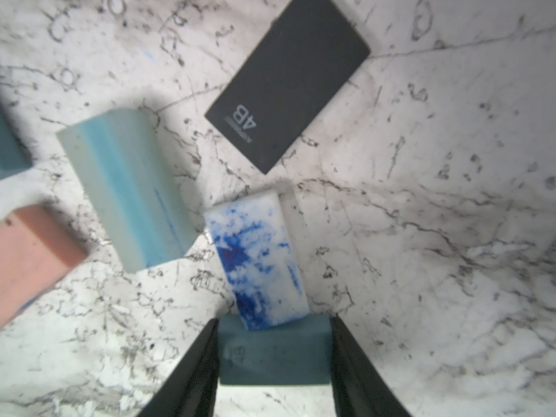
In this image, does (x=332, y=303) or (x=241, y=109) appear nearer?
(x=241, y=109)

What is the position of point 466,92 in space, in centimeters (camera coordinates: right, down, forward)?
(6.1, -3.5, 7.5)

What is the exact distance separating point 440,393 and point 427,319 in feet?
0.123

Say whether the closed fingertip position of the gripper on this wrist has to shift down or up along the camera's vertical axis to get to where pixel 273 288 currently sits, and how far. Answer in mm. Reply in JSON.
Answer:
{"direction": "up", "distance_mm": 22}

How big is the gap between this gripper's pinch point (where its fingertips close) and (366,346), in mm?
38

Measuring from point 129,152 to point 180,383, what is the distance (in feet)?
0.203

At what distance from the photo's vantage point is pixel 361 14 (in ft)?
0.228

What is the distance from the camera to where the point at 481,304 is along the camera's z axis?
9.5 cm

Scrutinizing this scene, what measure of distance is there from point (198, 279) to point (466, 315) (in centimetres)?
10.8

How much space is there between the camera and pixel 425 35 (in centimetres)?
7.1

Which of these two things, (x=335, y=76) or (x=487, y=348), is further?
(x=487, y=348)

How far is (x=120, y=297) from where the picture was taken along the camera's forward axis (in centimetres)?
9.4

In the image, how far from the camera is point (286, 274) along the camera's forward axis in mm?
81

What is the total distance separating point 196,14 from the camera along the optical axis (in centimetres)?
6.9

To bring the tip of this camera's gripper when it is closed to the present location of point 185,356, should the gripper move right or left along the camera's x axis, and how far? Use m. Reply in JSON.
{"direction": "left", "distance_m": 0.029}

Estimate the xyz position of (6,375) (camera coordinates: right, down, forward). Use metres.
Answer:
(-0.120, 0.069, 0.105)

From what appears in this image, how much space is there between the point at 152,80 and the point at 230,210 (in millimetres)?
46

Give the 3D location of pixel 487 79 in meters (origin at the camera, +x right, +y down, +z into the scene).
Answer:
(0.067, -0.038, 0.074)

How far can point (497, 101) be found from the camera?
75mm

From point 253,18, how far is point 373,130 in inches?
1.96

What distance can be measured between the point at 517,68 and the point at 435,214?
48mm

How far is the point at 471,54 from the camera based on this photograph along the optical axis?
72mm

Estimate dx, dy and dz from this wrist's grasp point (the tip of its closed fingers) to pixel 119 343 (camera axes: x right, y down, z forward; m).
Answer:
(-0.067, 0.005, 0.004)

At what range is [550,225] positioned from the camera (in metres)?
0.086
